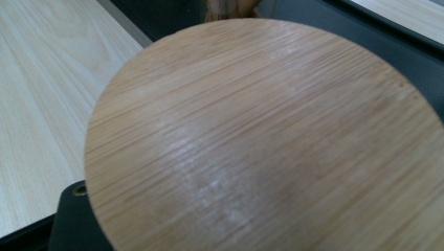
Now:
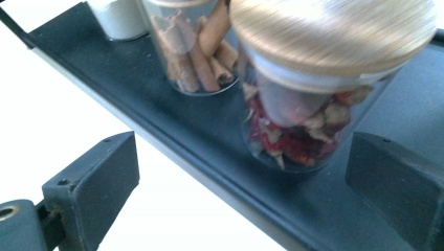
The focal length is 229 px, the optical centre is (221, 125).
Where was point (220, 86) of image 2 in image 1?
hidden
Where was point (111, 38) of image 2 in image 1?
out of view
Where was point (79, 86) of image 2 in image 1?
[121, 23]
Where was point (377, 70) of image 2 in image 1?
moved
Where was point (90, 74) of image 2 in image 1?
[135, 14]
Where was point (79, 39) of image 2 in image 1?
out of view
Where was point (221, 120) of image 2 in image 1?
hidden
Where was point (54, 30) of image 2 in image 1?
out of view
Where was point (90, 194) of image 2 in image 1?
on the gripper
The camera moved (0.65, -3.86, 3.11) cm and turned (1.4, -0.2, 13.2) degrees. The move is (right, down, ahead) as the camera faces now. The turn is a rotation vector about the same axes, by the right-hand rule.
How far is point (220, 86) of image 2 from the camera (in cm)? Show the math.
Same point in image 1: hidden, so can't triangulate
Depth by eye ~ 17.2 cm
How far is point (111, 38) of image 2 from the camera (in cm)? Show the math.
Same point in image 1: out of view, so can't triangulate
Depth by eye ~ 21.9 cm
